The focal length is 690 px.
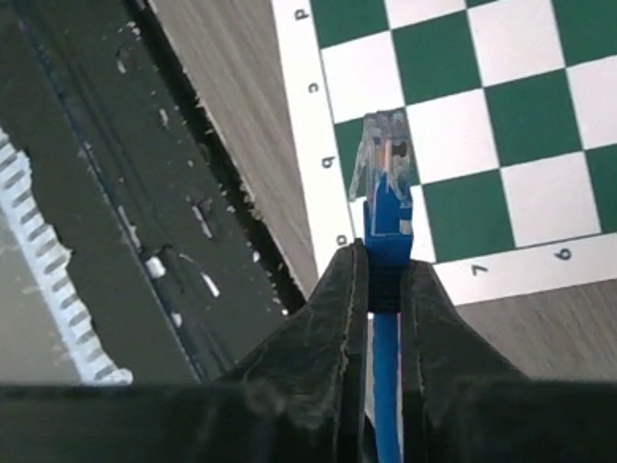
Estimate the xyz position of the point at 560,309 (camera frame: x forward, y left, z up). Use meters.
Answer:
(0.289, -0.110, -0.034)

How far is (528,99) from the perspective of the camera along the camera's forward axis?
289 millimetres

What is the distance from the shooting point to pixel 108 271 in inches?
15.20

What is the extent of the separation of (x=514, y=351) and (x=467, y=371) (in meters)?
0.230

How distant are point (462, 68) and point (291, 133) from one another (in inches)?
3.55

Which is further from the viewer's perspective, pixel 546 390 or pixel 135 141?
pixel 135 141

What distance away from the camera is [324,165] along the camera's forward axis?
1.090ft

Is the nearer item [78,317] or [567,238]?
[567,238]

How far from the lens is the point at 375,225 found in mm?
132

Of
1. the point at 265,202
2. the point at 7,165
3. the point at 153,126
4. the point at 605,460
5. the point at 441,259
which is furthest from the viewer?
the point at 7,165

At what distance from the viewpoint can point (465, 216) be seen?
0.998ft

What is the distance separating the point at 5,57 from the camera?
41.1 cm

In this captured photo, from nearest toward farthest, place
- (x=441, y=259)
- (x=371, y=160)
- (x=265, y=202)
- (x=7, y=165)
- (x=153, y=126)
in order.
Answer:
(x=371, y=160) → (x=441, y=259) → (x=265, y=202) → (x=153, y=126) → (x=7, y=165)

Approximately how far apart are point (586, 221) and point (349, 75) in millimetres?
129

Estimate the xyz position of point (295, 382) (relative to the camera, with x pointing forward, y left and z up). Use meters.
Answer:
(0.081, 0.001, -0.017)

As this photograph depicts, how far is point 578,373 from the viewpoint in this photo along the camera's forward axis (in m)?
0.287

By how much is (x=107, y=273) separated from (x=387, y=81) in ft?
0.604

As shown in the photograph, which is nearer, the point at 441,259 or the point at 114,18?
the point at 441,259

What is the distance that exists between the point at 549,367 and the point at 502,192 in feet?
0.260

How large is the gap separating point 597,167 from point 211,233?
192 millimetres

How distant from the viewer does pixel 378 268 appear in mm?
134

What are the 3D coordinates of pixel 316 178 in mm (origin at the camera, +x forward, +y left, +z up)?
(334, -5, 26)

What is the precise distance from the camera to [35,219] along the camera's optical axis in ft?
1.330
